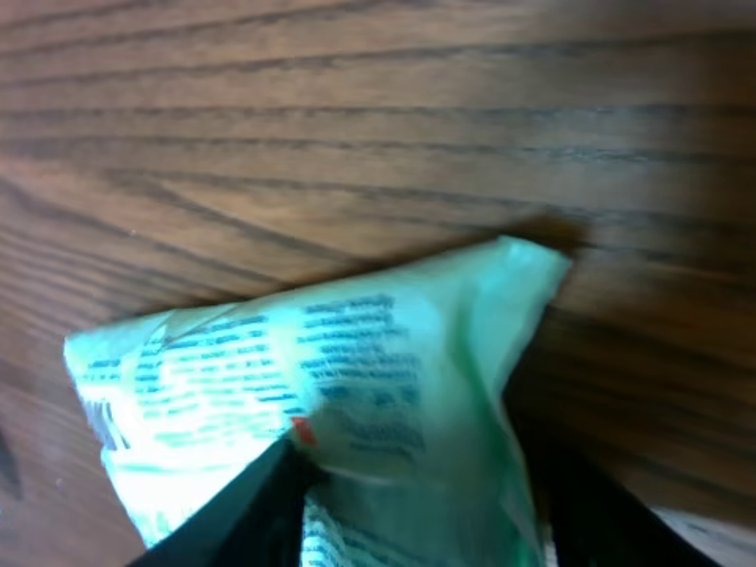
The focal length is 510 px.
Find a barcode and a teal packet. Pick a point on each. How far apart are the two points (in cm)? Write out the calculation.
Barcode: pixel (96, 408), depth ~ 11.6 cm
Teal packet: pixel (359, 363), depth ~ 8.3 cm
Offset across the image ~ 6.8 cm
Depth offset = 11.6 - 8.3 = 3.3 cm
Total distance = sqrt(offset across the image**2 + depth offset**2) = sqrt(6.8**2 + 3.3**2) = 7.6 cm
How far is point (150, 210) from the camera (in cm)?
11.9
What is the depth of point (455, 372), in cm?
7.9
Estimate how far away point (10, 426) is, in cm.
18.3
